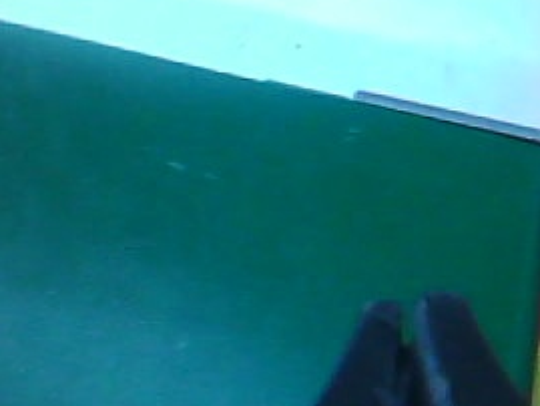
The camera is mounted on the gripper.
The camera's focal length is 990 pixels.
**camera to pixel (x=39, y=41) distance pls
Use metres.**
0.358 m

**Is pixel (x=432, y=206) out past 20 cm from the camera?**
yes

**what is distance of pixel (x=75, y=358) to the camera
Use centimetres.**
31.6 cm

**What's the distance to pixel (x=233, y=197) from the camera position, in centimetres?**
33.5 cm

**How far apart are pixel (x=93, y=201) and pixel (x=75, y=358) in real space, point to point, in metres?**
0.051 m

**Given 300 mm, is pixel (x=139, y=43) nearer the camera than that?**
no

